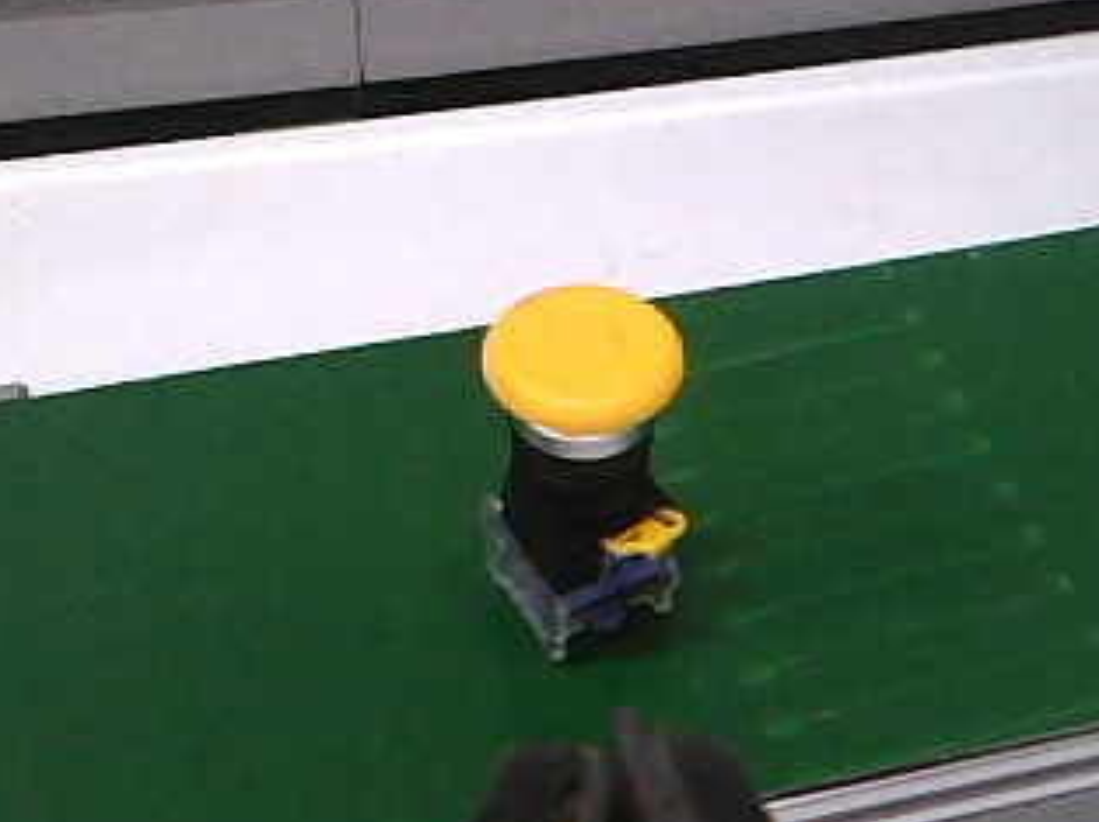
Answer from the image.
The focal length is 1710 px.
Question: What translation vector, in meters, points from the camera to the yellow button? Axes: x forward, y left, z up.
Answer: (0.313, 0.003, 0.018)

